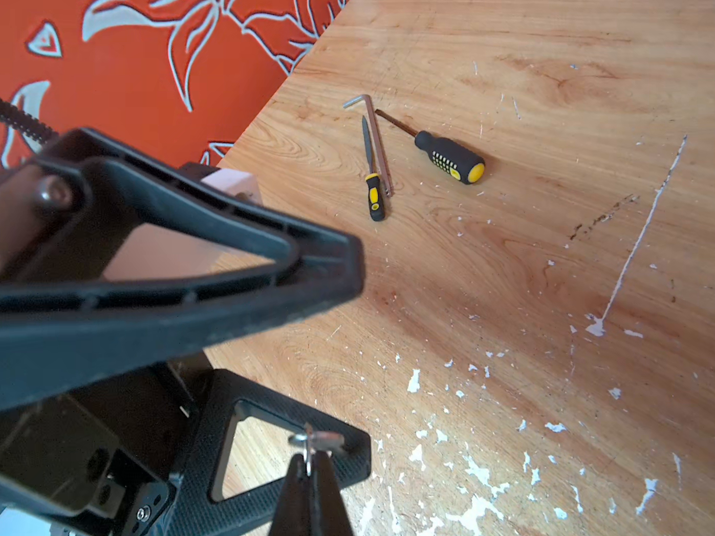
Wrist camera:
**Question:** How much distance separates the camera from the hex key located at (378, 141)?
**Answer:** approx. 45.5 cm

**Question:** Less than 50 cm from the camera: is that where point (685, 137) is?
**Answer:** yes

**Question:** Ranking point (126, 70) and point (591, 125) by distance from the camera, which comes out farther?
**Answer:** point (126, 70)

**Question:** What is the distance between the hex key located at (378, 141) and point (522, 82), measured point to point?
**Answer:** approx. 16.6 cm

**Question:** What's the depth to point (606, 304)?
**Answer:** approx. 29.0 cm

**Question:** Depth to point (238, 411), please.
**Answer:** approx. 14.5 cm

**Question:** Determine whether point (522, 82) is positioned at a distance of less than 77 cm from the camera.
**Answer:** yes

